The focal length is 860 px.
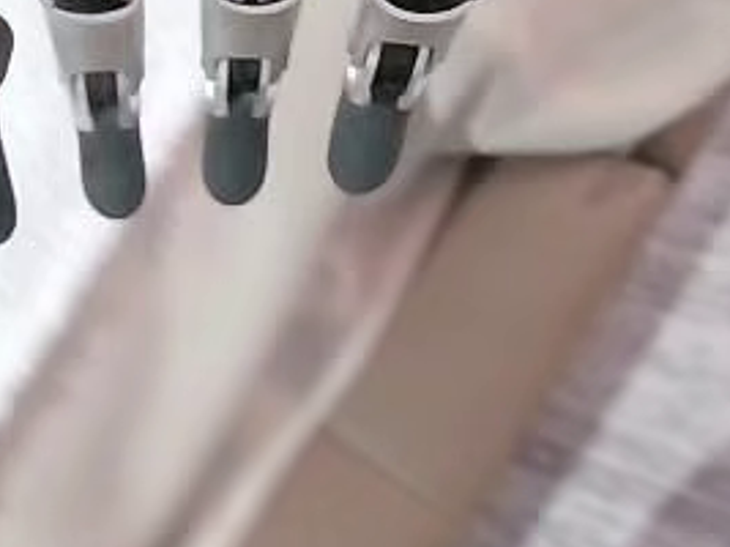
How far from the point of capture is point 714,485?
0.71 meters

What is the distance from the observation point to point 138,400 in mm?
331

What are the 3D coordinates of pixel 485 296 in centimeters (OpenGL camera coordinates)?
(6.3, -1.3, -50.6)

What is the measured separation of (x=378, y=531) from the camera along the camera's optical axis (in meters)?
0.45

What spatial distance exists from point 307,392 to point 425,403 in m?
0.07

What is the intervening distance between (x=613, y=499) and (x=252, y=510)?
36.9 centimetres

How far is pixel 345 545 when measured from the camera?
441 millimetres

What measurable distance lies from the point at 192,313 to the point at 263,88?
0.17m

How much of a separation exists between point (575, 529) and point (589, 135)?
0.31 meters

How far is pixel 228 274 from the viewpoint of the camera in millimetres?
354

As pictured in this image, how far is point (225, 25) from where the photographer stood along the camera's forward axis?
6.97 inches

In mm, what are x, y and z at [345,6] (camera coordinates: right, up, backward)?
(-10, 108, -370)

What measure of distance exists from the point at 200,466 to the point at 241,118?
8.78 inches

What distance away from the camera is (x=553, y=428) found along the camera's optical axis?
73.1cm

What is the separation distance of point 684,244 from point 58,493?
0.63 metres

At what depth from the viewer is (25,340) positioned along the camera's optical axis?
0.28 m

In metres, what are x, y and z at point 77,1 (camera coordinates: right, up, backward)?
(-0.050, 0.048, -0.149)

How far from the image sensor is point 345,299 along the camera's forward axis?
44.7 cm
